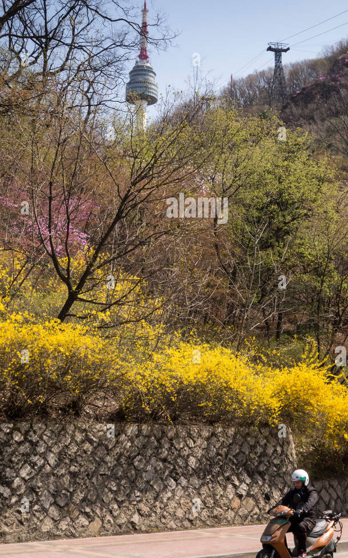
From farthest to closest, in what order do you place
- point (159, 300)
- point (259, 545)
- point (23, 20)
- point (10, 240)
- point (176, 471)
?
1. point (23, 20)
2. point (10, 240)
3. point (159, 300)
4. point (176, 471)
5. point (259, 545)

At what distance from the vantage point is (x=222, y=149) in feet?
88.6

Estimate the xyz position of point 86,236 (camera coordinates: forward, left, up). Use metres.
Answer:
(19.91, 2.70, 1.30)

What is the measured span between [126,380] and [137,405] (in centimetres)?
60

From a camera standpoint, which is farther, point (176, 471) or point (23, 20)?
point (23, 20)

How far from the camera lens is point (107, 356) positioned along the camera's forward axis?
11859 mm

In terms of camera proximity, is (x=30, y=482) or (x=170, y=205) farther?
(x=170, y=205)

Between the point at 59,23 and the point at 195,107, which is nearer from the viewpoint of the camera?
the point at 195,107

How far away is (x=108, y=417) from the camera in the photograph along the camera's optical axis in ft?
40.3

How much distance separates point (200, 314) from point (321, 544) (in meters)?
14.6

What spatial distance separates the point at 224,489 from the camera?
536 inches

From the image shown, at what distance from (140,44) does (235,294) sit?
10.0 m

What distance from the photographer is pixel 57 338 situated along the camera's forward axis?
11.1 metres

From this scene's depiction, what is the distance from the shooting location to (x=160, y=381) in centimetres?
1266

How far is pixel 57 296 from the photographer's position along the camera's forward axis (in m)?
16.6

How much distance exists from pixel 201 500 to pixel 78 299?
465 centimetres

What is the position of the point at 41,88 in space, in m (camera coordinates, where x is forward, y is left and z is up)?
(17.59, 3.64, 5.22)

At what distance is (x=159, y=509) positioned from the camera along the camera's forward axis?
12302 millimetres

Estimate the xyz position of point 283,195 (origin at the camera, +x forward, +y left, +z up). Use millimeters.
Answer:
(27543, -4720, 3612)

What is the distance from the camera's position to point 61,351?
36.8ft

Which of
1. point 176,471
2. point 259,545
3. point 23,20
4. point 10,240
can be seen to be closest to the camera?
point 259,545

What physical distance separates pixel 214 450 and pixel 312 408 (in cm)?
304

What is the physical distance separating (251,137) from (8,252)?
50.7 feet
